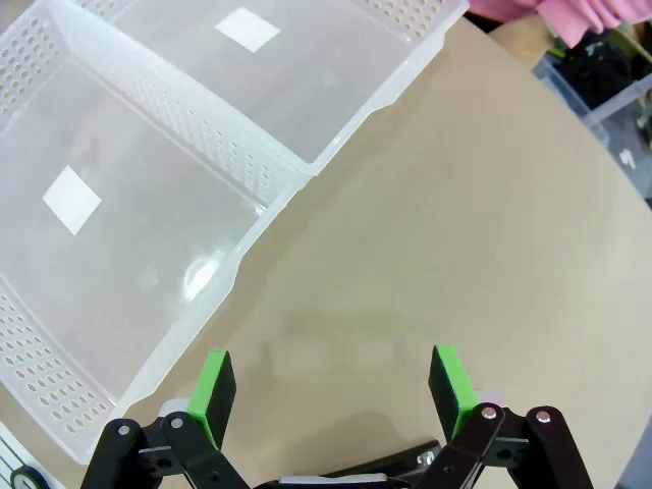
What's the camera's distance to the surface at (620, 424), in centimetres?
29.3

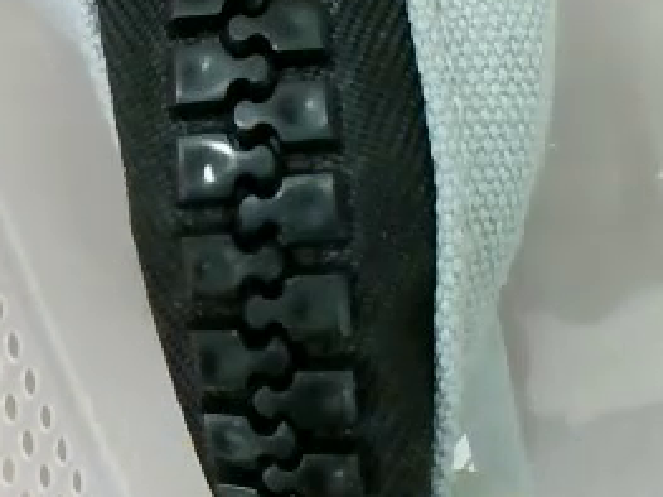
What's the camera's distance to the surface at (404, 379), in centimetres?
7.7

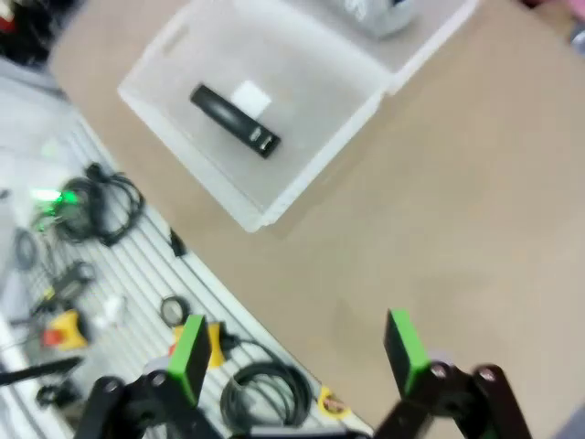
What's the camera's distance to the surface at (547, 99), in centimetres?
32.2

